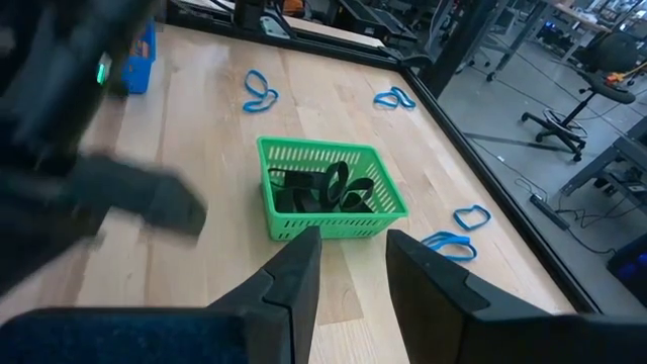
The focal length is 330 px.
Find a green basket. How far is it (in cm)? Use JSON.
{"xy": [297, 155], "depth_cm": 38.6}
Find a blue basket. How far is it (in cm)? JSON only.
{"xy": [135, 75], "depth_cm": 40.6}
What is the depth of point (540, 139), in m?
3.066
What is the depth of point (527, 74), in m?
4.128
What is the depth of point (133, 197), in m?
0.107
